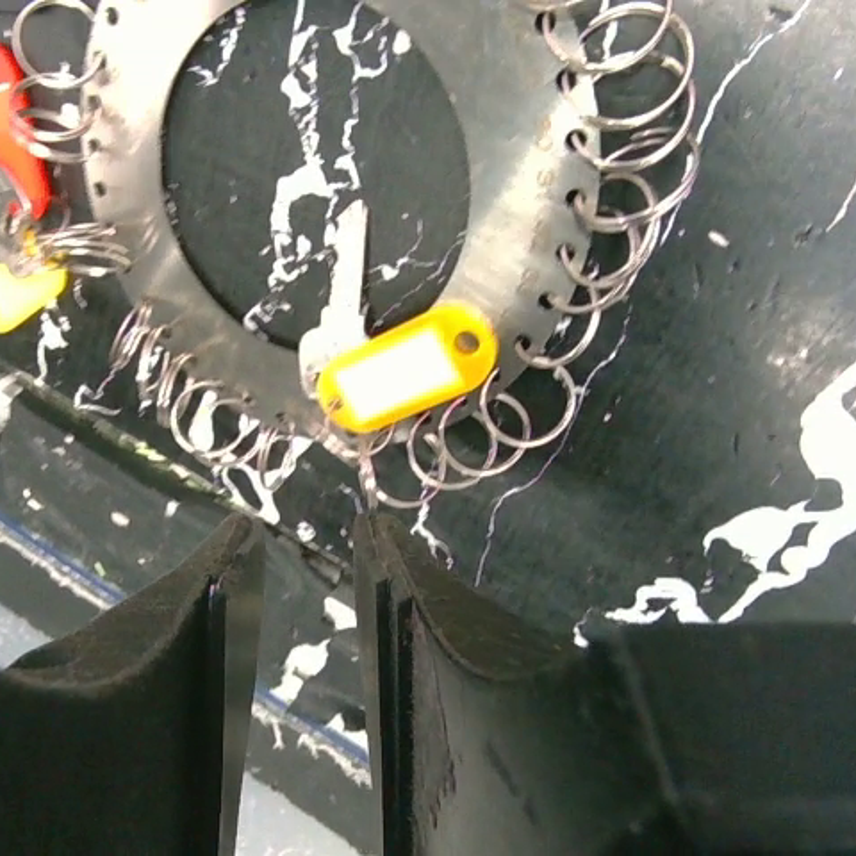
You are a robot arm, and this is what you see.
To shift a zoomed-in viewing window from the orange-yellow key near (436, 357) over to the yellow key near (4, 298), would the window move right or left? left
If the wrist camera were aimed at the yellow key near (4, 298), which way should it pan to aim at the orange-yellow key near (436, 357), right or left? right
